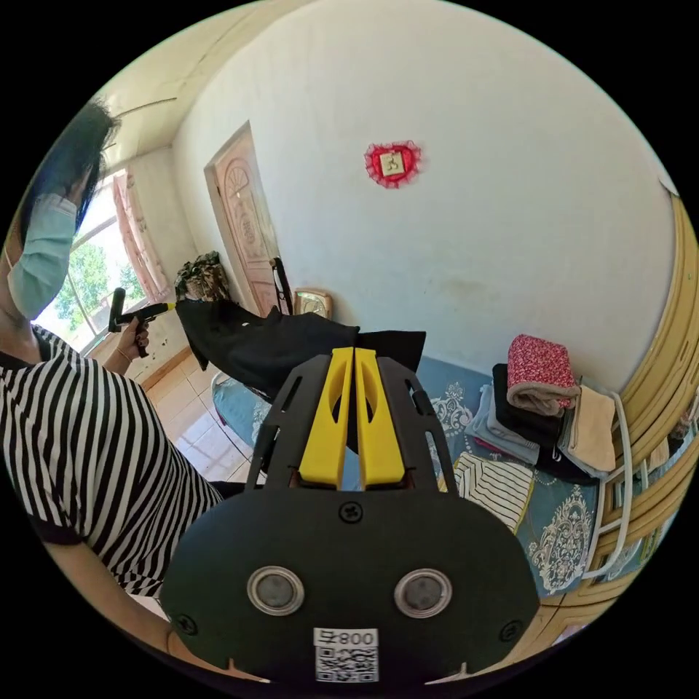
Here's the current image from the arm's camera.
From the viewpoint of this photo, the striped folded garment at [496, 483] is 0.6 metres away.
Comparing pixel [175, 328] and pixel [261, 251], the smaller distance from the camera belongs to pixel [261, 251].
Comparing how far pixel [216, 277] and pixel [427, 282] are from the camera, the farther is pixel [216, 277].
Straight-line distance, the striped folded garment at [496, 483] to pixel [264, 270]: 2.4 metres.
